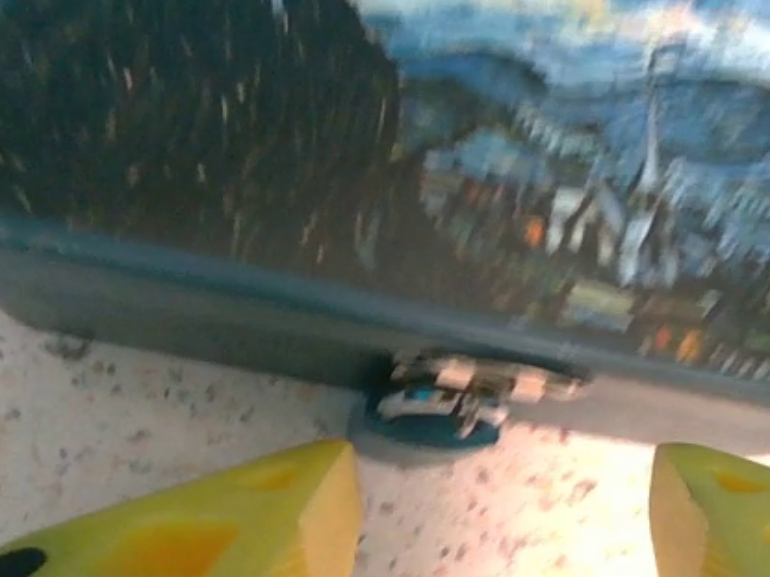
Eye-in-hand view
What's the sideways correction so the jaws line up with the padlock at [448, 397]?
Left by 8 mm
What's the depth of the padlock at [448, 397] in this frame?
Around 104 mm
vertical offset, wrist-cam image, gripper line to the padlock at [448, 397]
Up by 2 mm
